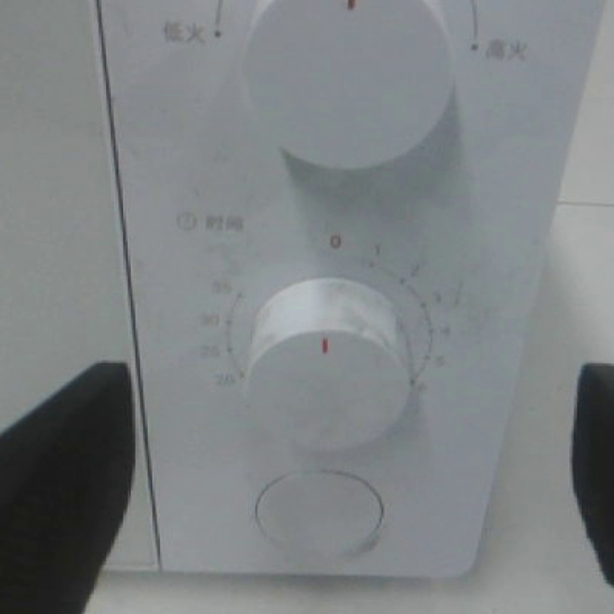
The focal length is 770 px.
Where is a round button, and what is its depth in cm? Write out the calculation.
Position in the image: (317, 511)
Edges: (256, 514), (382, 514)
Apparent size = 382 − 256 = 126 px
Physical size ≈ 3.5 cm
Distance from the camera = focal length × physical size ÷ apparent size = 770 × 3.5 ÷ 126 = 21.4 cm
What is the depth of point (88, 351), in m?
0.186
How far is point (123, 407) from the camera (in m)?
0.112
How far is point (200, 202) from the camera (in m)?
0.164
